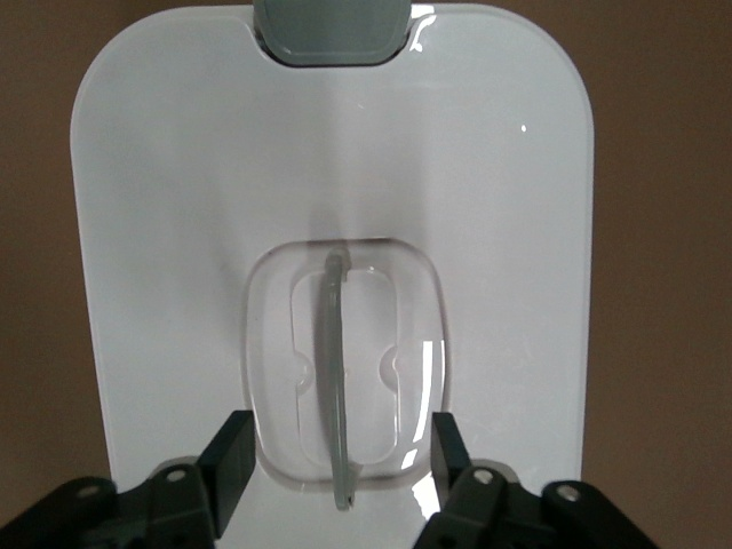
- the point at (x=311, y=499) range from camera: 9.0 inches
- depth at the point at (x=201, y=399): 8.4 inches
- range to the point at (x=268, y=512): 9.0 inches
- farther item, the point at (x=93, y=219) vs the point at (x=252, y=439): The point at (x=93, y=219)
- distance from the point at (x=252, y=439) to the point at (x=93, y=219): 4.8 inches
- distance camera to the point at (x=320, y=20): 6.9 inches
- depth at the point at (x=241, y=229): 7.8 inches
